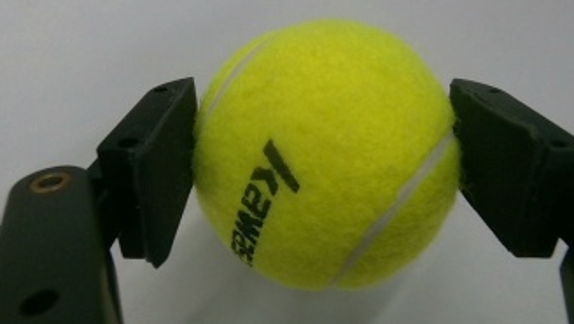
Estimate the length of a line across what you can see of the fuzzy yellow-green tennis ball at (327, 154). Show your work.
Actual size ≈ 5.2 cm
Opposite edges: (327, 21), (327, 286)
Apparent size = 286 - 21 = 265 px
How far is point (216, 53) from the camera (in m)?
0.170
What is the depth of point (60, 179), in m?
0.071
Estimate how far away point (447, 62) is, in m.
0.177
